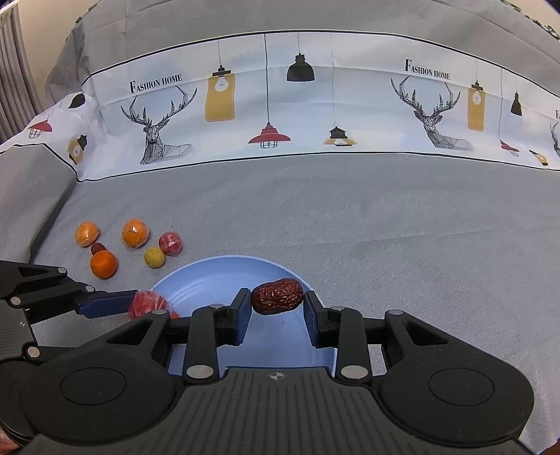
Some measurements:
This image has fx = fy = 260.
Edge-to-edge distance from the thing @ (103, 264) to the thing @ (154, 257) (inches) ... 1.7
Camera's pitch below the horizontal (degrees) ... 46
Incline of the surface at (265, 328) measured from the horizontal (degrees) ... 2
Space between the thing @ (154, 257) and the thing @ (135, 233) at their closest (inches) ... 1.2
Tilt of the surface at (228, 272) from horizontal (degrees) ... 43
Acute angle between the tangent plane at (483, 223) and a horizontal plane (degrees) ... 0
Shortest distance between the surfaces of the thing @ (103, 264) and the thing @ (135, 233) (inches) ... 1.0
